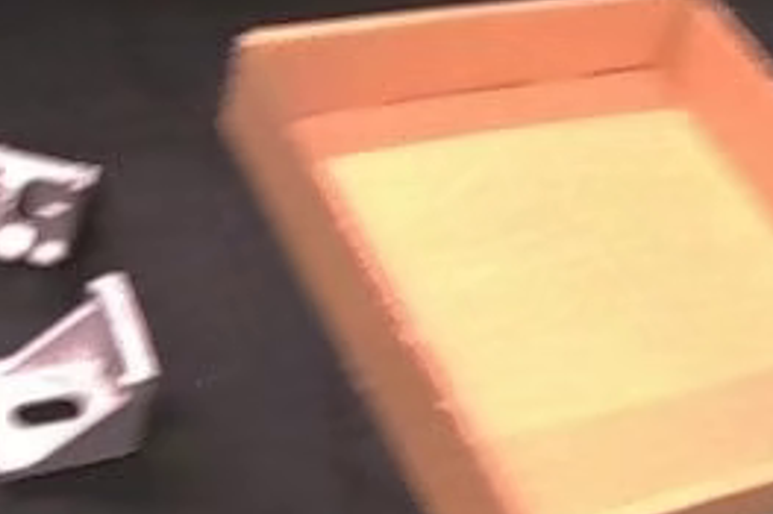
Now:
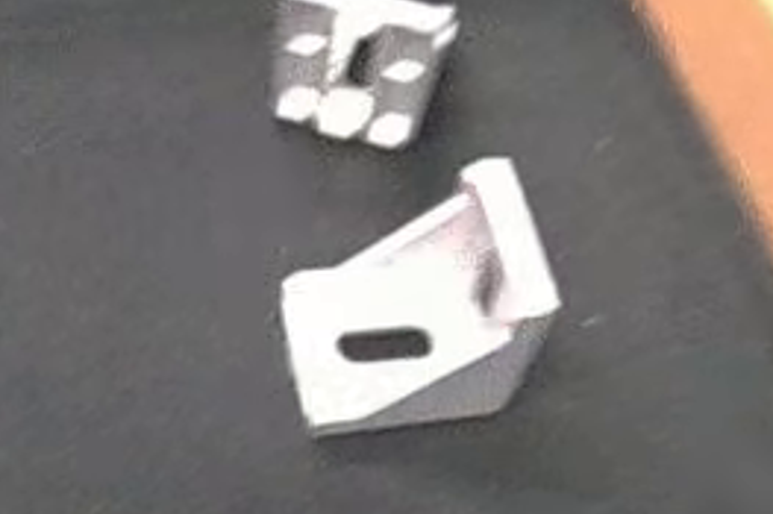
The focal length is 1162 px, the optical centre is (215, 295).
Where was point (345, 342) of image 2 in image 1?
[17, 412]
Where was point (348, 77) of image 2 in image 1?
[17, 213]
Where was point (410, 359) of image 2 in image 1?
[63, 422]
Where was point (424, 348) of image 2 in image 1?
[73, 413]
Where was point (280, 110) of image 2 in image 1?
out of view
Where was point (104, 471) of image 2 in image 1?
out of view
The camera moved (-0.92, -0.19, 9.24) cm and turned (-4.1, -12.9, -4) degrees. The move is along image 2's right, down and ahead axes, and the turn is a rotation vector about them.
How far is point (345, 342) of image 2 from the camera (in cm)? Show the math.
In image 1: (17, 412)
Lens distortion: small
Corrected for the turn = (17, 412) rotated by (4.1, 12.9, 4) degrees = (276, 322)
Parallax in x = 276 - 345 = -69 px
Pixels from centre = 276 - 215 = 61 px
Depth = (focal length · move right - pixels from centre · move ahead) / parallax = (1162 · (-0.92) - 61 · 9.24) / (-69) = (-1069.04 - 563.64) / (-69) = -1632.68 / (-69) = 23.7 cm
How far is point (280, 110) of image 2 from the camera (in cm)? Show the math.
In image 1: out of view, so can't triangulate
Depth ≈ 27.4 cm
